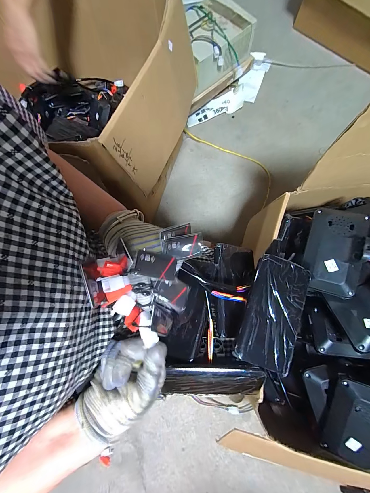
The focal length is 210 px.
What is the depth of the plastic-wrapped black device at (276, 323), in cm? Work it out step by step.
Edge pixels: (291, 261), (260, 367)
True size ~ 16.8 cm
Size in the image = sqrt((291 - 260)**2 + (367 - 261)**2) = 110 px
Depth = focal length * true size / size in the image = 210 * 16.8 / 110 = 32.1 cm
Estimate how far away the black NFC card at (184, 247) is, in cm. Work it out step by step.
Edge pixels: (163, 251), (201, 244)
True size ~ 5.0 cm
Size in the image = sqrt((201 - 163)**2 + (251 - 244)**2) = 39 px
Depth = focal length * true size / size in the image = 210 * 5.0 / 39 = 26.9 cm
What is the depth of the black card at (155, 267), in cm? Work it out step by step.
Edge pixels: (136, 260), (176, 269)
True size ~ 5.0 cm
Size in the image = sqrt((176 - 136)**2 + (269 - 260)**2) = 41 px
Depth = focal length * true size / size in the image = 210 * 5.0 / 41 = 25.6 cm
